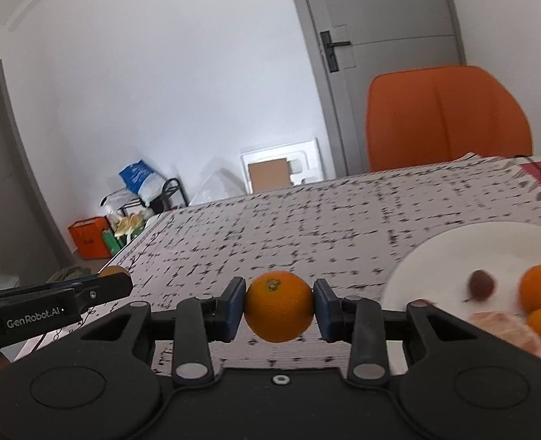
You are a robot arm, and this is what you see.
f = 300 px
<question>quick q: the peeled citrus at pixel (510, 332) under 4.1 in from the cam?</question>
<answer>no</answer>
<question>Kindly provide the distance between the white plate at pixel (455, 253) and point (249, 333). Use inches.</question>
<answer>roughly 7.6 in</answer>
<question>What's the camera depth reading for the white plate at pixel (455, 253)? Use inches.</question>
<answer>roughly 8.8 in</answer>
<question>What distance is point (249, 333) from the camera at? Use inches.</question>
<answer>roughly 10.1 in</answer>
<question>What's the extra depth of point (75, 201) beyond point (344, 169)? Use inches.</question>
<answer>roughly 21.9 in</answer>
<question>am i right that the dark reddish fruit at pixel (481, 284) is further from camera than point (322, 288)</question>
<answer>yes</answer>
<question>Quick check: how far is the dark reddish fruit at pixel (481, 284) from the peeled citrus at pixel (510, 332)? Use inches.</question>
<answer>roughly 2.1 in</answer>
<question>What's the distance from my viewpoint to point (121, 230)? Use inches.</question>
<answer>roughly 79.3 in</answer>
